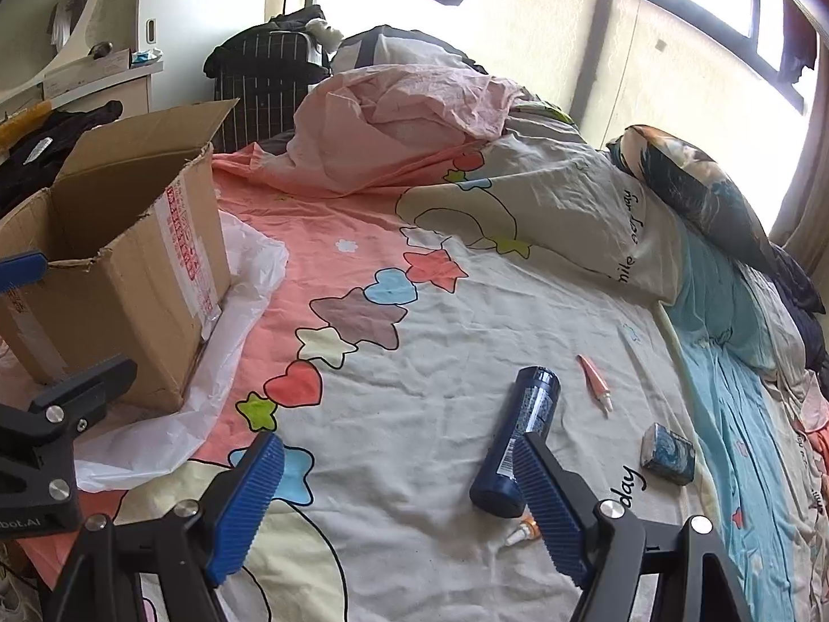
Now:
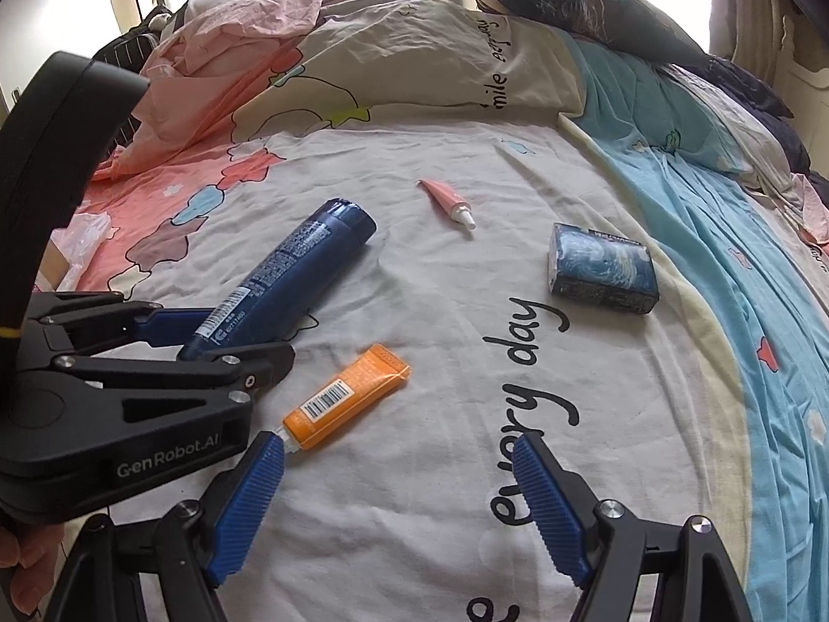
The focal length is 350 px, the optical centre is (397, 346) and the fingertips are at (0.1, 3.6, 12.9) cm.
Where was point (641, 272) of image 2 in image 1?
[688, 464]
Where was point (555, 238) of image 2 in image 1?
[653, 434]
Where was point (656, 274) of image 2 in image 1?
[694, 465]
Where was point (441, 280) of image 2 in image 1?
[593, 447]
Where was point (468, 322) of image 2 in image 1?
[604, 478]
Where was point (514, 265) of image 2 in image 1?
[627, 443]
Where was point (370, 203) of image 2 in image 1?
[548, 364]
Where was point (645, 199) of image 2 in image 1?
[699, 403]
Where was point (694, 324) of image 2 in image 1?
[704, 497]
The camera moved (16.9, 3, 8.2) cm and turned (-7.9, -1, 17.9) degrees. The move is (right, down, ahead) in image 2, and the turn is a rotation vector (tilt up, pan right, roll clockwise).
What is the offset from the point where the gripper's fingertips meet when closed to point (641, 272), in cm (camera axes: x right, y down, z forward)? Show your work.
In image 1: (688, 464)
Lens distortion: too large to triangulate
Estimated depth ≈ 15.6 cm
Right of the camera ≈ 13.5 cm
Down from the camera ≈ -4.1 cm
From the fingertips = (right, down, depth) − fingertips = (13.5, -4.1, 15.6) − (0.1, 3.6, 12.9) = (13.4, -7.7, 2.7) cm
Between the fingers? no
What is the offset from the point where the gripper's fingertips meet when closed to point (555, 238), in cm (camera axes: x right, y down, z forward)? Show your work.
In image 1: (653, 434)
Lens distortion: too large to triangulate
Estimated depth ≈ 17.7 cm
Right of the camera ≈ 9.0 cm
Down from the camera ≈ -6.1 cm
From the fingertips = (right, down, depth) − fingertips = (9.0, -6.1, 17.7) − (0.1, 3.6, 12.9) = (8.9, -9.7, 4.8) cm
Between the fingers? no
